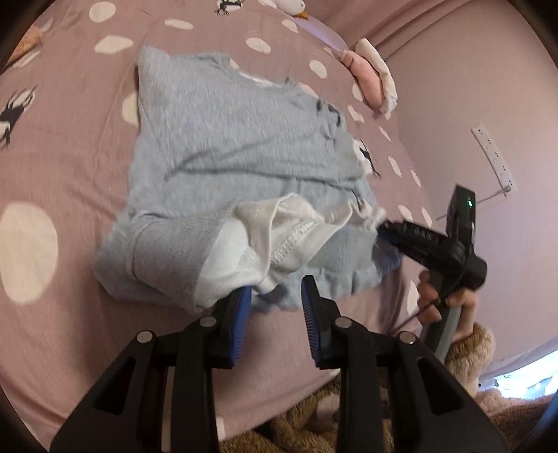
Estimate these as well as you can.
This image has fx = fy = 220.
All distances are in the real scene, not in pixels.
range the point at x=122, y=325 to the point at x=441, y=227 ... 1308 mm
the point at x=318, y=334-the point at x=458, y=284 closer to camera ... the point at x=318, y=334
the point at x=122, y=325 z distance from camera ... 99 mm
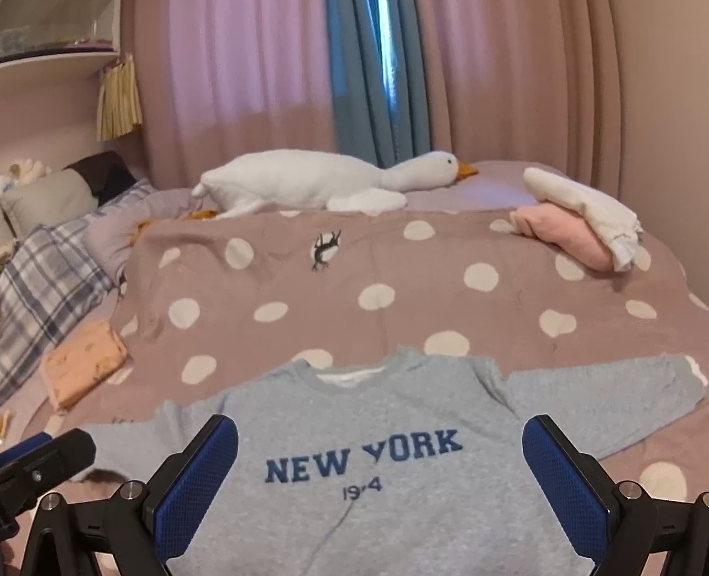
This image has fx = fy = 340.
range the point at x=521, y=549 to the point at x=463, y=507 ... 70 mm
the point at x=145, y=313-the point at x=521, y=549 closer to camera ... the point at x=521, y=549
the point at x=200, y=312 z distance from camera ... 622 mm
